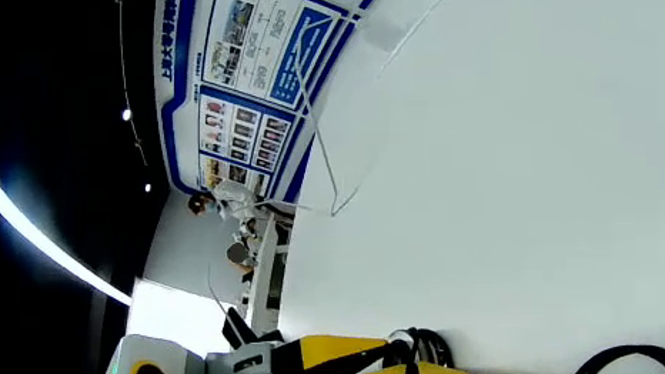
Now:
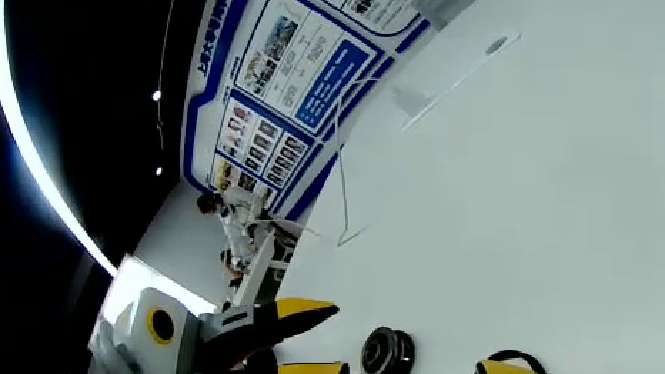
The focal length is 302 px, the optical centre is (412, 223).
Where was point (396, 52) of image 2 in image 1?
[360, 8]
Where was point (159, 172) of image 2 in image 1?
[148, 188]
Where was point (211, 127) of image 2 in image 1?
[189, 129]
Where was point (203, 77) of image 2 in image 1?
[169, 83]
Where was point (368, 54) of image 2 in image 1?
[332, 17]
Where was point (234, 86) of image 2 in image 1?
[202, 82]
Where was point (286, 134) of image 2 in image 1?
[265, 117]
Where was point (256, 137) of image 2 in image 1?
[236, 127]
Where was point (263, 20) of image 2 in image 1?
[217, 9]
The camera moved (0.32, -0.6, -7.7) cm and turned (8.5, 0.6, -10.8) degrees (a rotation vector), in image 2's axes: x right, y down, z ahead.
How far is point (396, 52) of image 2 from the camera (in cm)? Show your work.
Same point in image 1: (360, 8)
Lens distortion: too large to triangulate
Depth by eye ≈ 202.9 cm
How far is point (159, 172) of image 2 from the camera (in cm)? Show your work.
Same point in image 1: (148, 188)
Lens distortion: too large to triangulate
Depth by eye ≈ 281.8 cm
